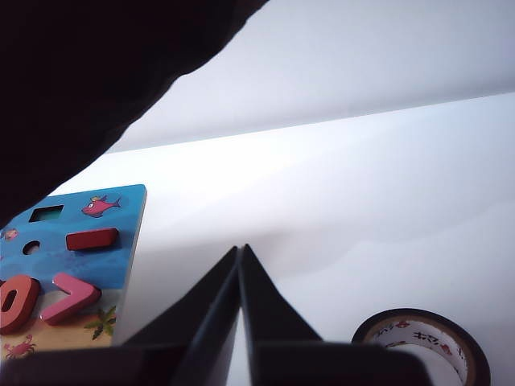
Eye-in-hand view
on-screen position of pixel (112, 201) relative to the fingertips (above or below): above
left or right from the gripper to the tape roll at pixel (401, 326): right
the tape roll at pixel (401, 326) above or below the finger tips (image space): below
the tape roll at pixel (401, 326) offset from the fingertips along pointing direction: 3.5 cm
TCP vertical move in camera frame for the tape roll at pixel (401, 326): down
